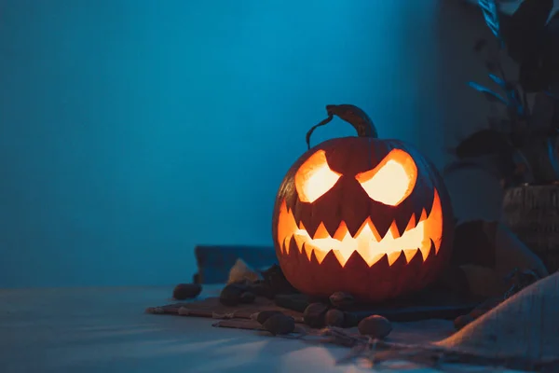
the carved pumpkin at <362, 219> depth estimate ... 111 centimeters
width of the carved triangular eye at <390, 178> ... 7 centimeters
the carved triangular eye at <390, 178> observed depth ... 115 centimeters
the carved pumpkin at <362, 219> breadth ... 23 centimeters
